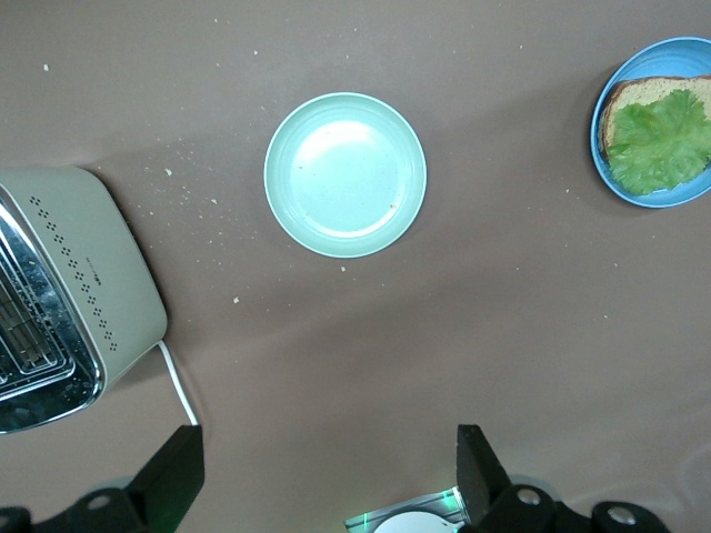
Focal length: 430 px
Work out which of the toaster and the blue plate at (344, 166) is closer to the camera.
The toaster.

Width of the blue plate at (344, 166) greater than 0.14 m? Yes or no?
Yes.

